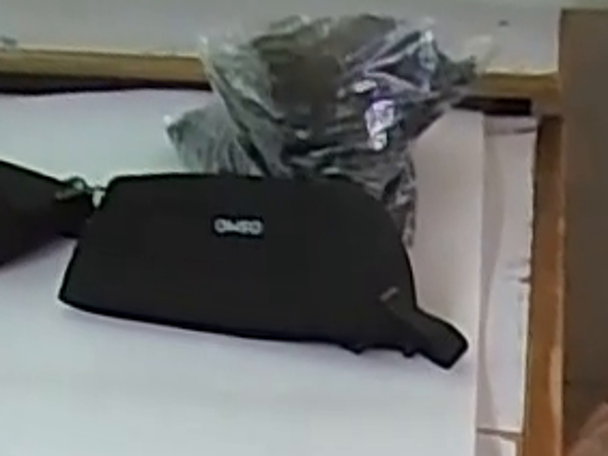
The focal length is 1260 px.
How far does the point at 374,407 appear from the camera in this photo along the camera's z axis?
627 millimetres

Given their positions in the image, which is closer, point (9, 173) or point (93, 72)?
point (9, 173)

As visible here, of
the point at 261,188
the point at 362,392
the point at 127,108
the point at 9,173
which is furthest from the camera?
the point at 127,108

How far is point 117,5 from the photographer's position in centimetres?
95.9

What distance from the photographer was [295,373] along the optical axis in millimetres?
645

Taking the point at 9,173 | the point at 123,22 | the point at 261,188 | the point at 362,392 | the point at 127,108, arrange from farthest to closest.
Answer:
the point at 123,22 > the point at 127,108 > the point at 9,173 > the point at 261,188 > the point at 362,392

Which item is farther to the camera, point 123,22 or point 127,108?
point 123,22

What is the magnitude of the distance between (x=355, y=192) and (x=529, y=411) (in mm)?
154

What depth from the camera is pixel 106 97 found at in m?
0.870

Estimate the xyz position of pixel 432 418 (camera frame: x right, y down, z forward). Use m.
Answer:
(0.064, 0.095, 0.632)

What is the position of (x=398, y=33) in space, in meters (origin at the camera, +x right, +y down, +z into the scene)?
(0.055, -0.114, 0.750)

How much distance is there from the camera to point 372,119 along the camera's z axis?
2.322 ft

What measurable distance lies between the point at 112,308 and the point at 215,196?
8.4 cm

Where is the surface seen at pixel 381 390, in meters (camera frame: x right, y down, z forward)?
(0.038, 0.081, 0.630)

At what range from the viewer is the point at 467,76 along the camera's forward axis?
763 millimetres

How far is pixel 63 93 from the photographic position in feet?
2.879

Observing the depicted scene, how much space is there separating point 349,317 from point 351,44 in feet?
0.532

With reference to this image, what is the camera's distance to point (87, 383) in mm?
641

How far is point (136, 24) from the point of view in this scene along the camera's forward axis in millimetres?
987

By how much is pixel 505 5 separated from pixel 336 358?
1.185 ft

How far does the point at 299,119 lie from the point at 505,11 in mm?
292

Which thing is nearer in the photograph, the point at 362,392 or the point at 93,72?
the point at 362,392

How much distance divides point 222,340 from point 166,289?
4.1 cm
